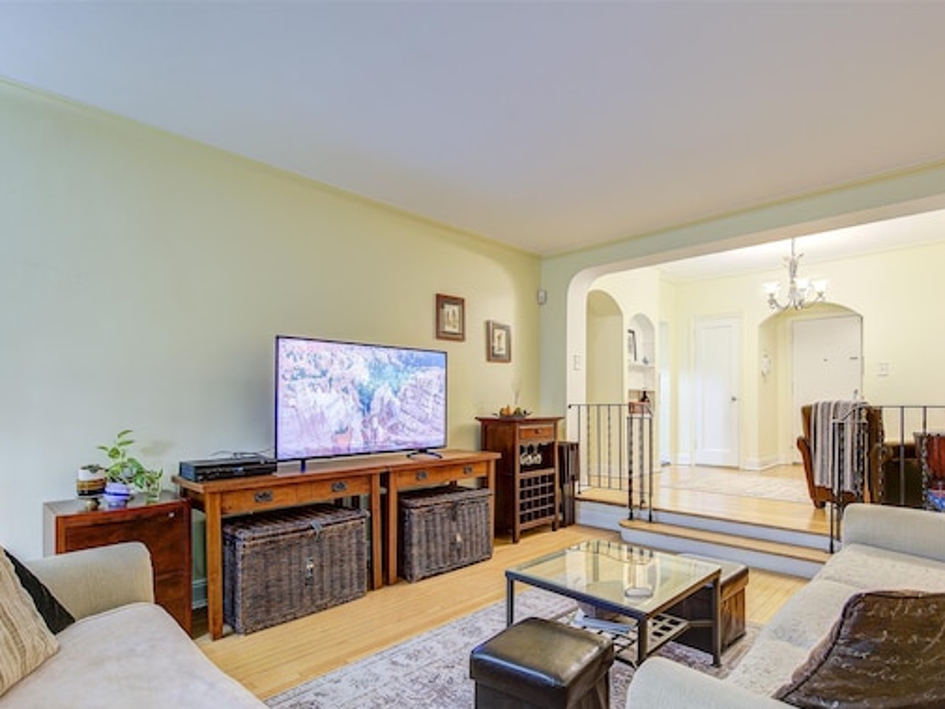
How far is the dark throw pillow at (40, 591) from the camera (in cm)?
157.8
